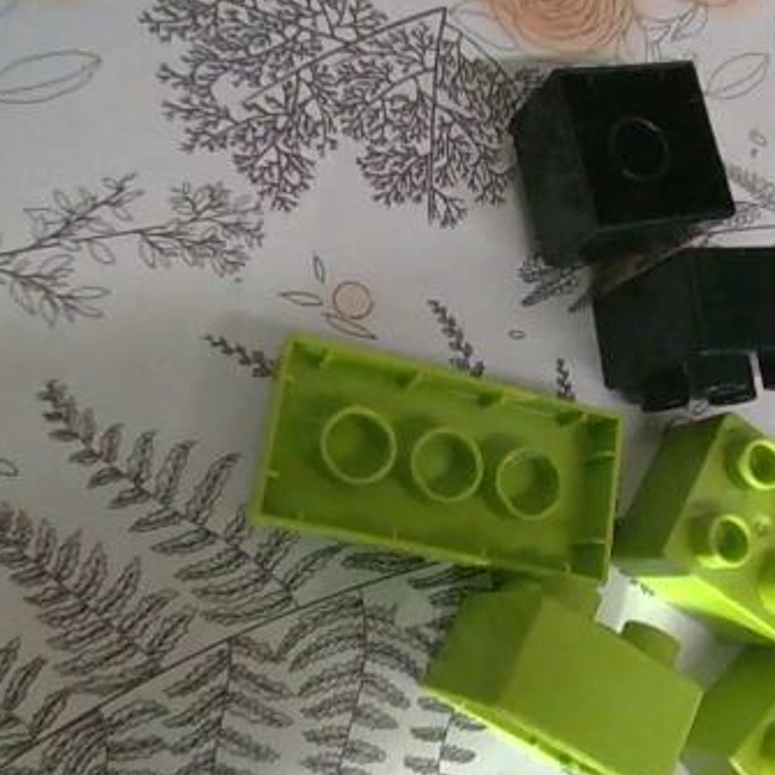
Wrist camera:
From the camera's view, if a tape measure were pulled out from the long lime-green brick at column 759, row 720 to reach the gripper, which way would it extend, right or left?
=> left
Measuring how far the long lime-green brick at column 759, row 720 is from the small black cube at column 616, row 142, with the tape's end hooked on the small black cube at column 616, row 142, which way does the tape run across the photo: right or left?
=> right
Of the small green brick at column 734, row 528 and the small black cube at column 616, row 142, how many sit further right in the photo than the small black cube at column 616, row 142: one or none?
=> one
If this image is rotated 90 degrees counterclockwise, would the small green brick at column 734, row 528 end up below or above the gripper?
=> above
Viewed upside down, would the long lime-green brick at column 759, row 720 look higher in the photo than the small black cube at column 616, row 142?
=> yes
